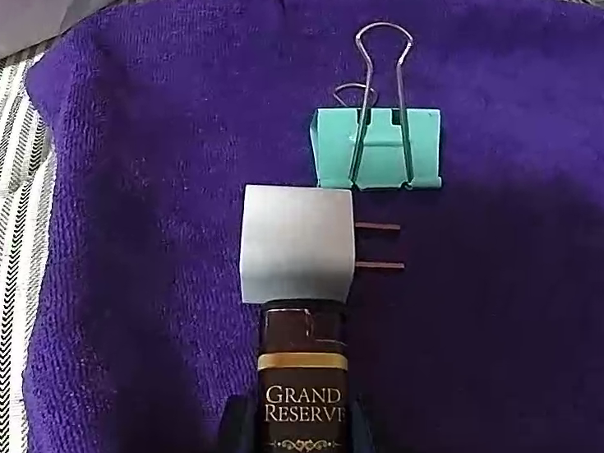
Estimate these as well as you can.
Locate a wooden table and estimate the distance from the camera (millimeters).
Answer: I don't see a wooden table.
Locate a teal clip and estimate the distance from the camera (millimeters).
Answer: (380,146), 156 mm
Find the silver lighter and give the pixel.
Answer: I'd need a view that shows the silver lighter, and this one doesn't.
